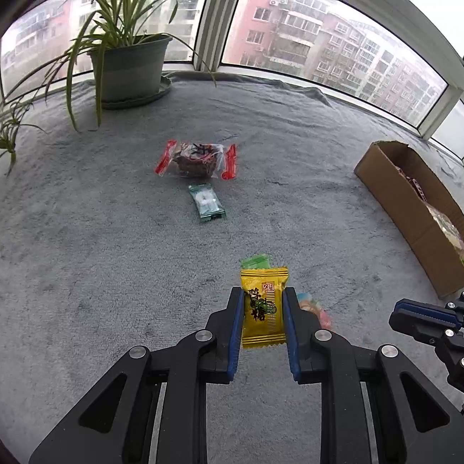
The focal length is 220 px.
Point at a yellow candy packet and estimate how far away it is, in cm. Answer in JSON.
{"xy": [263, 307], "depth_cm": 11.7}
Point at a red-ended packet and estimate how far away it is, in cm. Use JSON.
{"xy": [196, 161], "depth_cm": 20.7}
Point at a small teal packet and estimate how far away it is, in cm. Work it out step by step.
Position in the image: (207, 202)
Edge pixels: (195, 205), (217, 196)
Apparent size = √((217 − 195)² + (205 − 196)²) = 24 px
Actual size ≈ 2.4 cm
Distance = focal length × actual size ÷ apparent size = 220 × 2.4 ÷ 24 = 22.0 cm
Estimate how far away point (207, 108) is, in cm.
31.5
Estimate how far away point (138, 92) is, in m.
0.262
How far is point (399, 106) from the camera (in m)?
0.608
